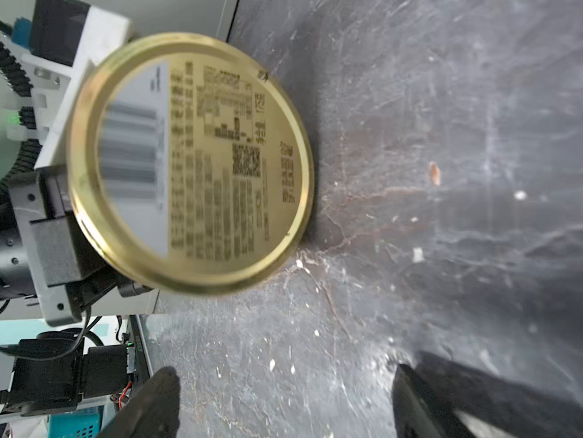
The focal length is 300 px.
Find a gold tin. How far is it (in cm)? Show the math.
Position in the image: (190, 158)
Edge pixels: (190, 34), (190, 293)
Size in the image = 293 - 34 = 259 px
Real size: about 9.8 cm
Depth = focal length * real size / size in the image = 300 * 9.8 / 259 = 11.4 cm
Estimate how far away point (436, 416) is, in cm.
7.2
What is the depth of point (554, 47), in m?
0.076
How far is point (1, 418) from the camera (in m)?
0.315
